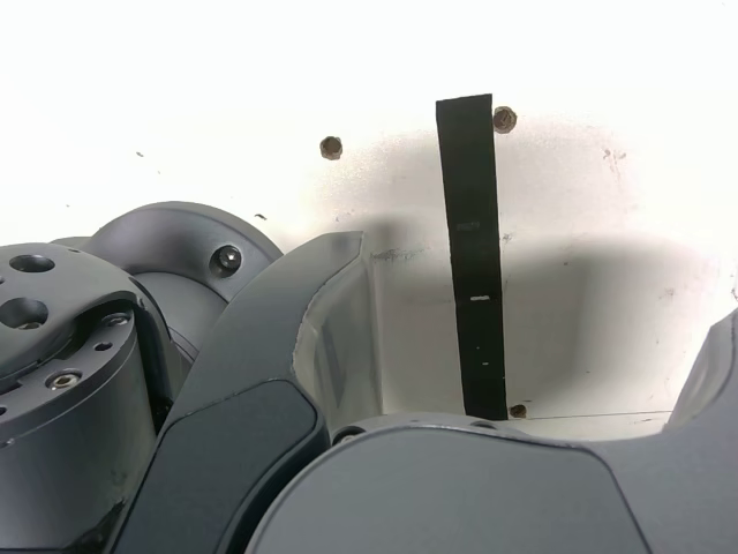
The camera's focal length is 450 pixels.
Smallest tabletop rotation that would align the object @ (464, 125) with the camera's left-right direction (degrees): 81
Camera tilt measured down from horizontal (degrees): 65
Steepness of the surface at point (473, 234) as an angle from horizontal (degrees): 0
